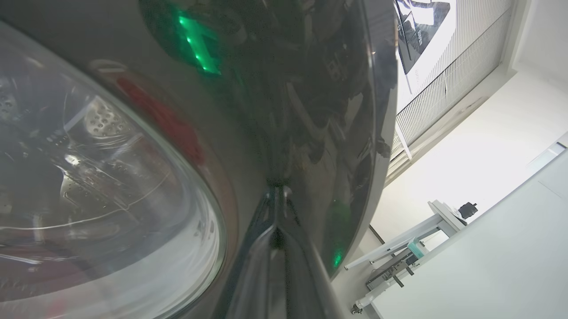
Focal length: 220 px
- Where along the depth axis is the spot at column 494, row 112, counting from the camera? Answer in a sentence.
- From where the picture was taken, the spot at column 494, row 112 is about 191.3 centimeters away.
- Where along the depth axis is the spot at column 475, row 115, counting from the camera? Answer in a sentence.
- From where the picture was taken, the spot at column 475, row 115 is about 201.4 centimeters away.
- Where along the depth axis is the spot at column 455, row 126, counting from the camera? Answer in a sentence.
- From where the picture was taken, the spot at column 455, row 126 is about 210.7 centimeters away.
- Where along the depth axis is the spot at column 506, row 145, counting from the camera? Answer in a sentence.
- From where the picture was taken, the spot at column 506, row 145 is about 179.2 centimeters away.
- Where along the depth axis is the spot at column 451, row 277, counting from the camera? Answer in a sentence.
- From where the picture was taken, the spot at column 451, row 277 is about 104.1 centimeters away.
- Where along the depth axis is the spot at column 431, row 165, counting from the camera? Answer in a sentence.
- From where the picture was taken, the spot at column 431, row 165 is about 216.1 centimeters away.
